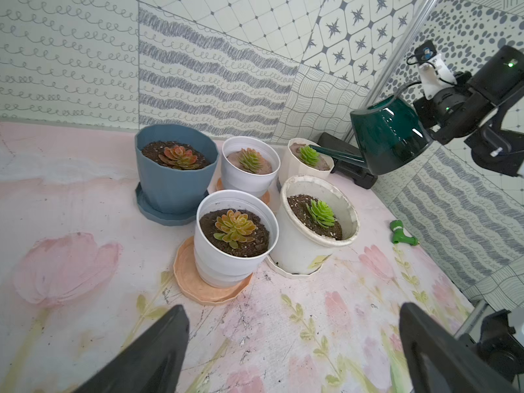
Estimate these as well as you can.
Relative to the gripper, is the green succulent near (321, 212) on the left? no
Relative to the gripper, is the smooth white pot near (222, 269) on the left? yes
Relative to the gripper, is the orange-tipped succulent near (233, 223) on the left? yes
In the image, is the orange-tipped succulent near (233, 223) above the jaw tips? yes
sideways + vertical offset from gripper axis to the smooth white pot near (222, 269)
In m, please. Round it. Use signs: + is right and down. -0.10, 0.15
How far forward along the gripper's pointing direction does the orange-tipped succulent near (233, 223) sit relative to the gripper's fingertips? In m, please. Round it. 0.22
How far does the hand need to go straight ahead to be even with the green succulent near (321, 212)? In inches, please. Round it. 12
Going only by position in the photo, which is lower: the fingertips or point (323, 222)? the fingertips
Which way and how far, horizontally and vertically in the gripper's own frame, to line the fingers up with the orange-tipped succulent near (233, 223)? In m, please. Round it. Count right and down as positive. -0.09, 0.11
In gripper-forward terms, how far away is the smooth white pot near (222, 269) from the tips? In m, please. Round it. 0.17
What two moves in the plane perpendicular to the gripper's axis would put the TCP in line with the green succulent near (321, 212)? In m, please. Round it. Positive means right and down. 0.05, 0.14
